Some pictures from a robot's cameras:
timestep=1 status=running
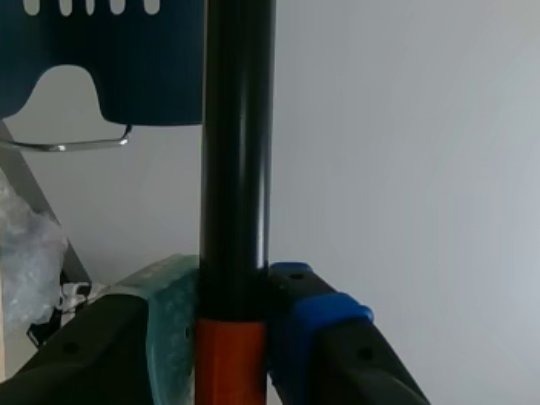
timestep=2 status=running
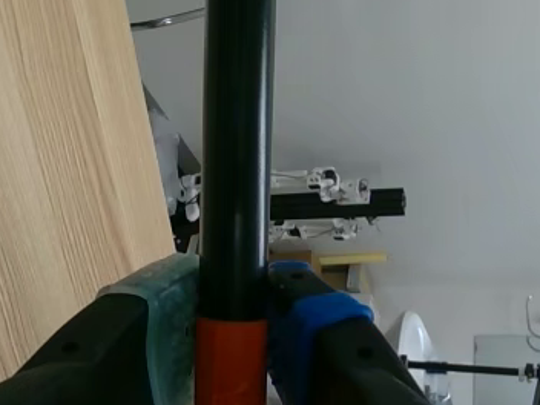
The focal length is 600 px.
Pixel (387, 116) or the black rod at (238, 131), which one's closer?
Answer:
The black rod at (238, 131)
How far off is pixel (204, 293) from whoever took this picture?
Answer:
0.11 meters
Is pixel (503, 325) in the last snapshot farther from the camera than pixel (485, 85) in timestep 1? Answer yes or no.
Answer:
Yes
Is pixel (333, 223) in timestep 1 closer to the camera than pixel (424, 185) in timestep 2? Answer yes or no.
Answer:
Yes
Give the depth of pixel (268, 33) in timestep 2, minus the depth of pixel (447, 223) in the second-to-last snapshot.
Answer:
-1.28 meters
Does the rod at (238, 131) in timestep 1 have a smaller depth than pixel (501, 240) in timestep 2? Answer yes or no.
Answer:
Yes
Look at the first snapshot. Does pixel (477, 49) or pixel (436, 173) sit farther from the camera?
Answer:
Pixel (436, 173)
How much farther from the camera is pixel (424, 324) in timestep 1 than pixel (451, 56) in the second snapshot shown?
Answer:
0.30 meters
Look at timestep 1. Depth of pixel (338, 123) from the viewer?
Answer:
1.27 meters
